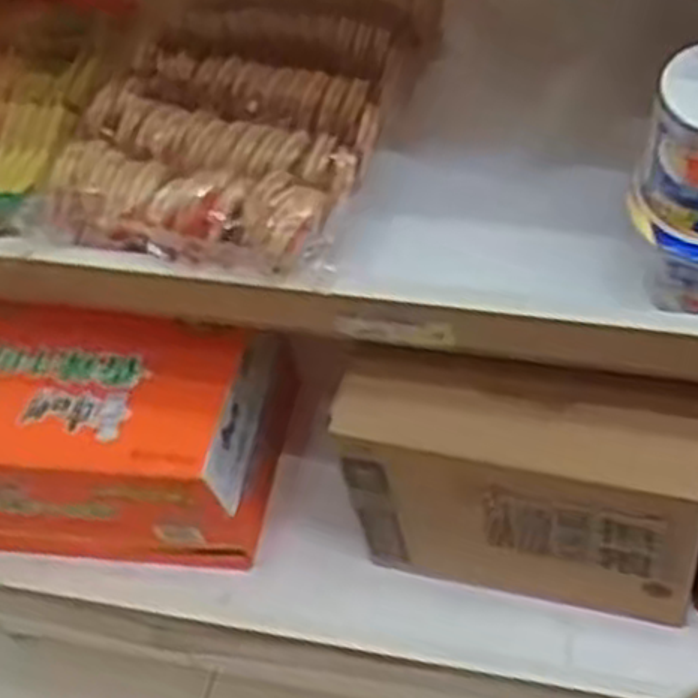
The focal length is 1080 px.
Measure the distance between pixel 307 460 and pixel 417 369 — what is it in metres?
0.346

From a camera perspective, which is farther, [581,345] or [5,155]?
[5,155]

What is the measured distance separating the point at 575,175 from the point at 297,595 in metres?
0.556

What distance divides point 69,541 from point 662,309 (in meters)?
0.752

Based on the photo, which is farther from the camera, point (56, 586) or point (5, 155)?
point (56, 586)

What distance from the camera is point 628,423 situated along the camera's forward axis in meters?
0.966

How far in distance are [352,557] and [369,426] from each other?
0.298m

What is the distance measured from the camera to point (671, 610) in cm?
113.0

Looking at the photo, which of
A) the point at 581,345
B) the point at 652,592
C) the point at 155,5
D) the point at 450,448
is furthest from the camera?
the point at 155,5

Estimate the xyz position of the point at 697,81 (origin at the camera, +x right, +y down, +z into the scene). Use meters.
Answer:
(0.262, -0.200, 0.777)

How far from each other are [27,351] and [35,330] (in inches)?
1.23

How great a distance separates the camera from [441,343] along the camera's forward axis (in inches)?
36.99

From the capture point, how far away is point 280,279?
0.922 metres

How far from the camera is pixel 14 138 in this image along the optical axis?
1088 millimetres

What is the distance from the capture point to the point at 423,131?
44.67 inches

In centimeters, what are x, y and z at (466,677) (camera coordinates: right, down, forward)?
(12.2, 33.1, 113.4)

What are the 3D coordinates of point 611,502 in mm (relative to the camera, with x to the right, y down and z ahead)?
(234, 136, 965)

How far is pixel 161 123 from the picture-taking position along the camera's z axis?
100.0 cm

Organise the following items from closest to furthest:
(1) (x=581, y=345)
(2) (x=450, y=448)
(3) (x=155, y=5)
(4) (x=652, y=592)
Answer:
(1) (x=581, y=345)
(2) (x=450, y=448)
(4) (x=652, y=592)
(3) (x=155, y=5)

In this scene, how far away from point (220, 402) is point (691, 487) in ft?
1.593

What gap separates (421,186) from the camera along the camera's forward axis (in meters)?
1.013

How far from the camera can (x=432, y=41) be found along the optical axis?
1031mm

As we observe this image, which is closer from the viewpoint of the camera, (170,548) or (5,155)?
(5,155)
